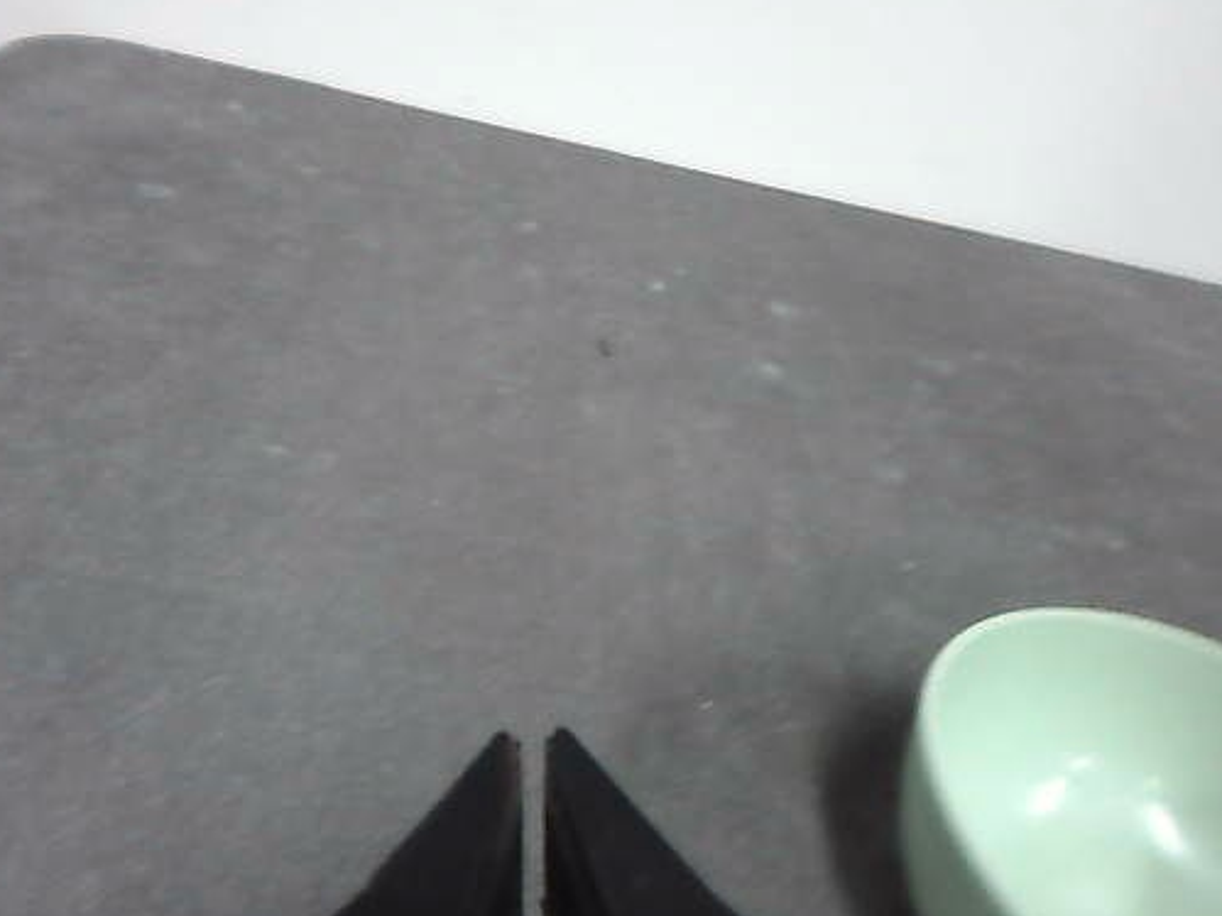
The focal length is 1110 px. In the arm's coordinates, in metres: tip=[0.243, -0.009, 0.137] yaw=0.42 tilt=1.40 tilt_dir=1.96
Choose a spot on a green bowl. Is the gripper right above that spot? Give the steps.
Green bowl: at (1105, 843)
Spot straight below the gripper: below the picture
Error right in the picture ≈ 0.171 m
Error up in the picture ≈ 0.114 m
Picture right, in the arm's axes = (cos(yaw), sin(yaw)) = (cos(0.42), sin(0.42)) = (0.913, 0.408)
Picture up, in the arm's axes = (-sin(yaw), cos(yaw)) = (-0.408, 0.913)
Move = error right · picture right + error up · picture up = 0.171 · (0.913, 0.408) + 0.114 · (-0.408, 0.913) = (0.110, 0.174) m
New position = tip + move = (0.243, -0.009) + (0.110, 0.174) = (0.353, 0.165) m
Distance to move = √(0.110² + 0.174²) = 0.206 m
Lined up (within 0.02 m)? 0.206 ≥ 0.02, so no
